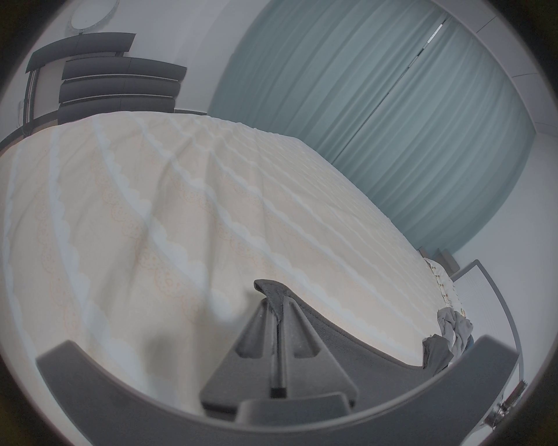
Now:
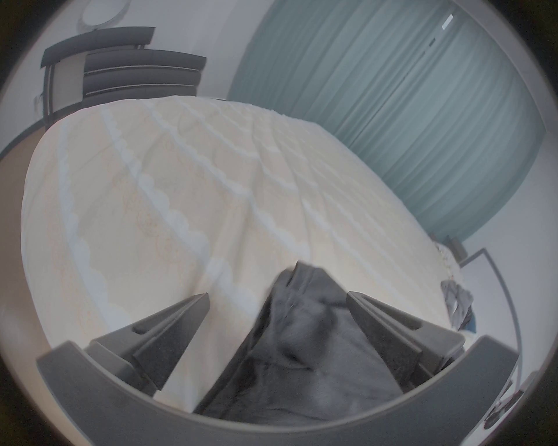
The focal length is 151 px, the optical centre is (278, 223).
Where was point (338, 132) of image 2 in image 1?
[322, 146]
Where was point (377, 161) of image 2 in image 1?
[364, 174]
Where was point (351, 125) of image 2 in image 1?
[336, 137]
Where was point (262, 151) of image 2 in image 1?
[172, 190]
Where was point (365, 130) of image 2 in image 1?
[350, 143]
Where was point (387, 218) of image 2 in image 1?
[379, 256]
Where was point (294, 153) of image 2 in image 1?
[243, 182]
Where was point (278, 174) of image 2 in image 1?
[182, 239]
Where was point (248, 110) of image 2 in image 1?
[198, 122]
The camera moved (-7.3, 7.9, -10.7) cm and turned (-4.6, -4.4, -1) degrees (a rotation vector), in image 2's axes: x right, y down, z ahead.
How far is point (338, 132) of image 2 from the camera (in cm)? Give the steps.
Same point in image 1: (322, 146)
Lens distortion: too large to triangulate
Estimated depth ≈ 120.1 cm
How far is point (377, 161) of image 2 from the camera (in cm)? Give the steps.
Same point in image 1: (364, 174)
Lens distortion: too large to triangulate
Estimated depth ≈ 116.5 cm
